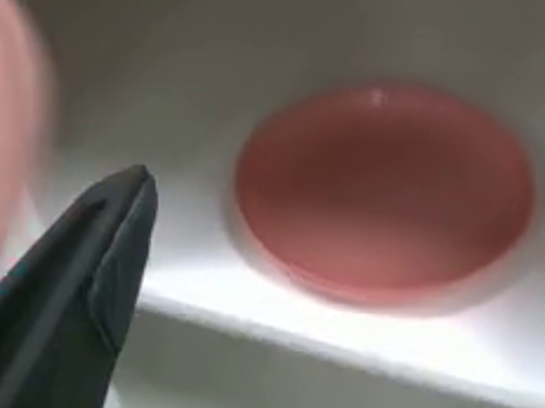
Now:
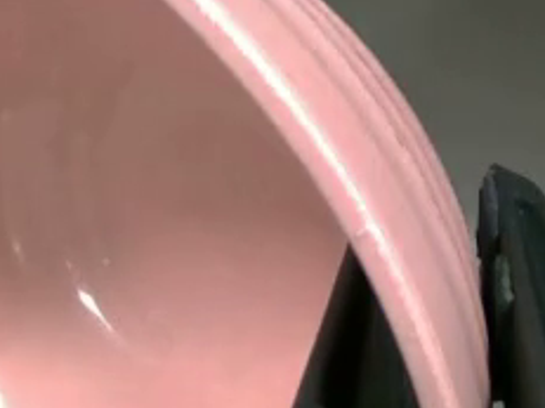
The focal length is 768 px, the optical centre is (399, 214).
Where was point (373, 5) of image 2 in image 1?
[523, 62]
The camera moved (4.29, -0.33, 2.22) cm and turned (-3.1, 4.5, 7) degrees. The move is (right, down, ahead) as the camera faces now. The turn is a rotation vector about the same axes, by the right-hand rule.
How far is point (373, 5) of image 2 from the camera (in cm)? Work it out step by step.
Same point in image 1: (523, 62)
Lens distortion: small
With the camera's turn undone = (523, 62) rotated by (3.1, -4.5, -7) degrees = (441, 9)
Parallax in x = 441 - 373 = 68 px
Pixels from centre = 441 - 399 = 42 px
Depth = (focal length * move right - pixels from centre * move ahead) / parallax = (768 * 4.29 - 42 * 2.22) / 68 = (3294.72 - 93.24) / 68 = 3201.48 / 68 = 47.1 cm
